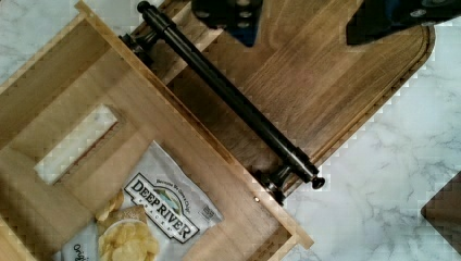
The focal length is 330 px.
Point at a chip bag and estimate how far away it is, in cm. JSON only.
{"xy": [147, 216], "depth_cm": 39.3}
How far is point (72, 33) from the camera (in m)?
0.382
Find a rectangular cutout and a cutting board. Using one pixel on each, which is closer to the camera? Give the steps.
Rectangular cutout: pixel (76, 144), depth ≈ 40.7 cm
Cutting board: pixel (326, 82), depth ≈ 45.0 cm
Compare the depths: 40.7 < 45.0
Answer: rectangular cutout
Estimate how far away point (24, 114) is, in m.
0.428
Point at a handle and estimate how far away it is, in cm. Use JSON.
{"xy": [228, 95], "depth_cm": 38.5}
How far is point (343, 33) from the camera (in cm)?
45.6
